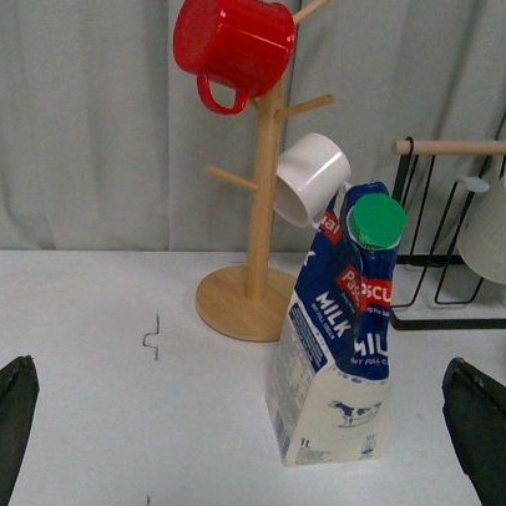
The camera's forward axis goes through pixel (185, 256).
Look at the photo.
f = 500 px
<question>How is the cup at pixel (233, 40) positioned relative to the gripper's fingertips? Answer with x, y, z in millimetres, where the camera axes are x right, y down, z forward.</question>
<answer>(25, -176, 252)</answer>
